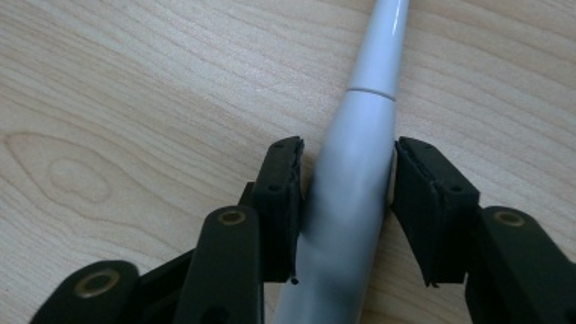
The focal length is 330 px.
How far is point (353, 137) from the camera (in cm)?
8.5
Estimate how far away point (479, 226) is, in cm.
6.6
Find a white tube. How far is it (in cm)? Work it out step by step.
Pixel: (346, 196)
Opposite edges: (326, 137), (392, 155)
Size in pixels = √((392 - 326)² + (155 - 137)²) = 68 px
Actual size ≈ 1.8 cm
Depth = focal length × actual size / size in pixels = 330 × 1.8 / 68 = 8.7 cm
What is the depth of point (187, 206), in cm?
11.5
